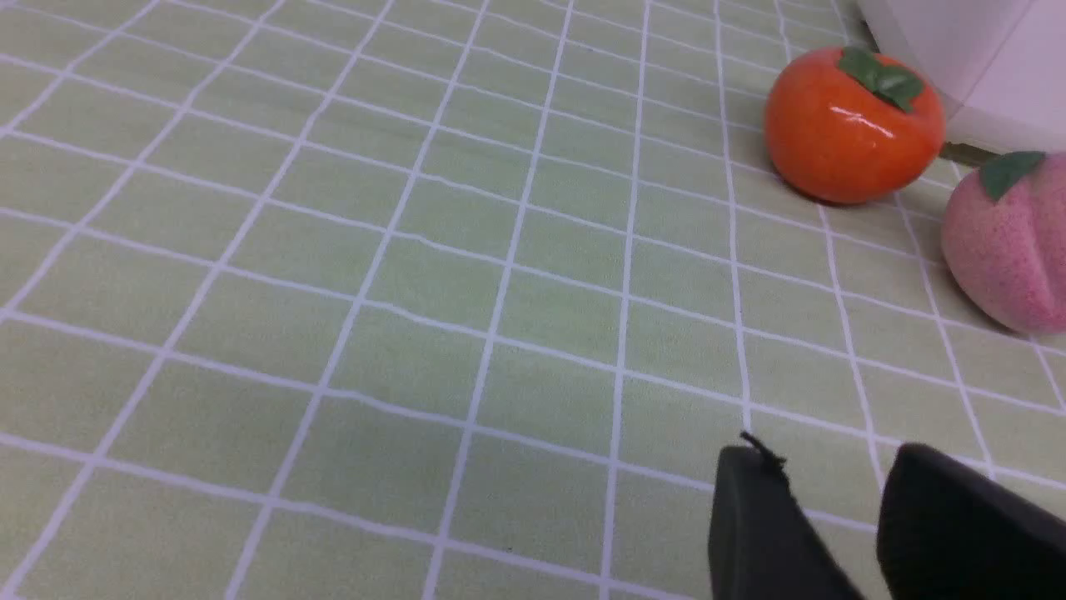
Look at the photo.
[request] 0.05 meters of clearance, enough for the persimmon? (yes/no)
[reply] No.
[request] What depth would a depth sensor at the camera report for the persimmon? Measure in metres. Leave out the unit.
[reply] 0.336
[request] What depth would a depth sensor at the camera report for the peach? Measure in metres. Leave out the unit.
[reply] 0.310
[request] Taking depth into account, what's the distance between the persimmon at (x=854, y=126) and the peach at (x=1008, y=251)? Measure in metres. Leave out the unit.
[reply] 0.082
